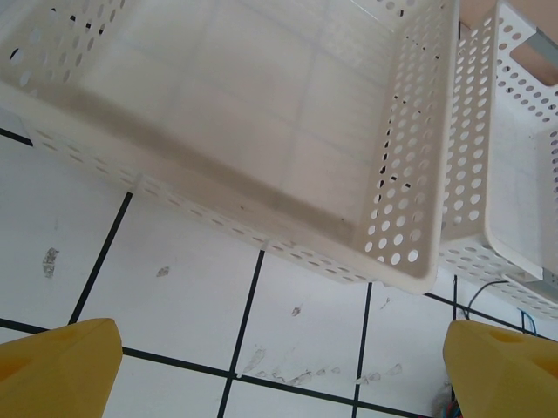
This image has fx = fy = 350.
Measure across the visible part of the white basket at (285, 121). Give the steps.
True size ≈ 26.8 cm
Edge pixels: (37, 146), (445, 146)
Apparent size = 445 − 37 = 408 px
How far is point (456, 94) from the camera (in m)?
0.350
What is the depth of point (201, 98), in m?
0.265
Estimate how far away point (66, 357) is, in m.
0.072
